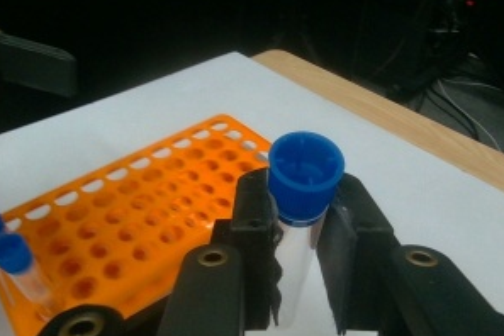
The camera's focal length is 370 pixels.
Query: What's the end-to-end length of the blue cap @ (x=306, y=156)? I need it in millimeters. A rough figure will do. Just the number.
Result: 19
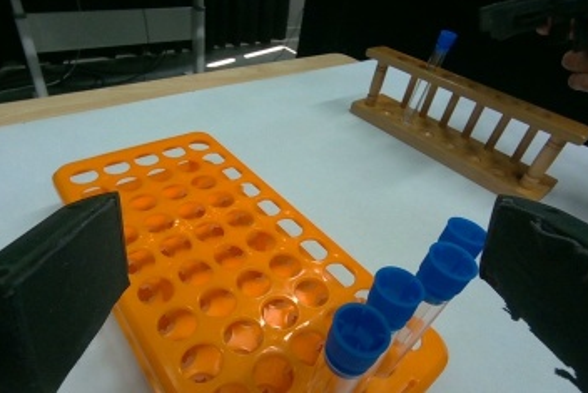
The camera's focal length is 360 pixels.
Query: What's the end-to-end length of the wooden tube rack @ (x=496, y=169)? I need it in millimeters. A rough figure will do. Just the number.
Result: 217
